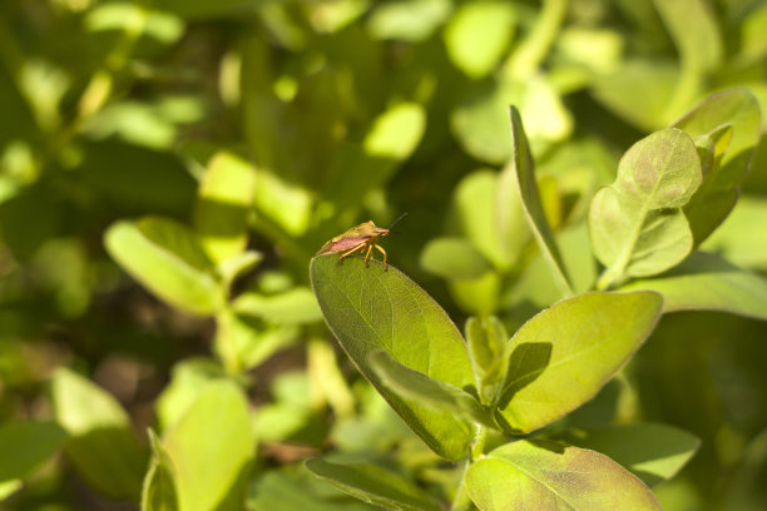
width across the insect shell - 0.7 cm.
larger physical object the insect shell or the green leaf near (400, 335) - The green leaf.
